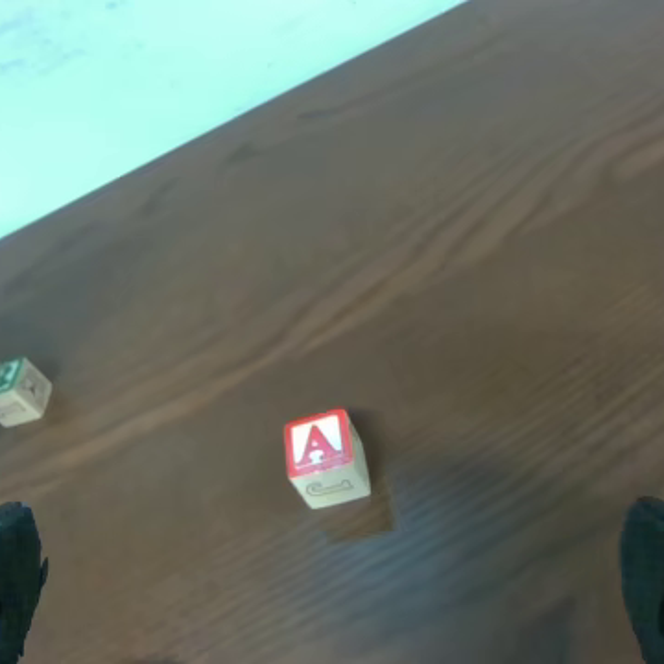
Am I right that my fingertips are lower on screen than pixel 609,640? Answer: No.
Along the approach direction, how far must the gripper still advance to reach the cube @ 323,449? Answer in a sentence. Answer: In the gripper's forward direction, the gap from the tips to the cube @ 323,449 measures 14.4 cm.
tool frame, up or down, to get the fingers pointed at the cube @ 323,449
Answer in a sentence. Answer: To aim directly at the cube @ 323,449, the end effector must shift, in its own frame, down.
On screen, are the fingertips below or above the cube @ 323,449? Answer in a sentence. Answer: In the photo, the fingertips are below the cube @ 323,449.
